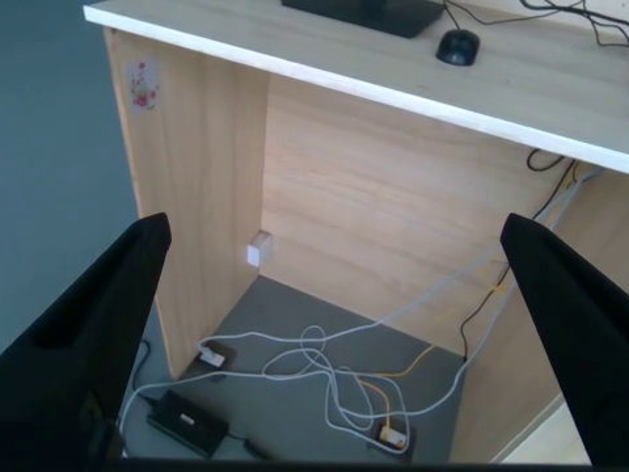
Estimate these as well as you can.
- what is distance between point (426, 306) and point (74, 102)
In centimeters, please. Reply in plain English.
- The distance of point (426, 306) from point (74, 102) is about 177.5cm.
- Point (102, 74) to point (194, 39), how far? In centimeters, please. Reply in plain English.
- The estimated distance from point (194, 39) to point (102, 74) is 199.5cm.
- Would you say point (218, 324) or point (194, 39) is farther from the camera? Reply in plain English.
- Between point (218, 324) and point (194, 39), the greater distance from the camera belongs to point (218, 324).
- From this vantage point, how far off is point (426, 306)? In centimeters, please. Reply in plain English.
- In camera coordinates, point (426, 306) has a depth of 119.2cm.
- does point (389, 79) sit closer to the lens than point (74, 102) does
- Yes.
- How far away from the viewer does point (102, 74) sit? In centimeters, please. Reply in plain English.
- The range from the camera to point (102, 74) is 215.5cm.
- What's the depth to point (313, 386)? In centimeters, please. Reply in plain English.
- The z-distance from the camera to point (313, 386) is 112.1cm.
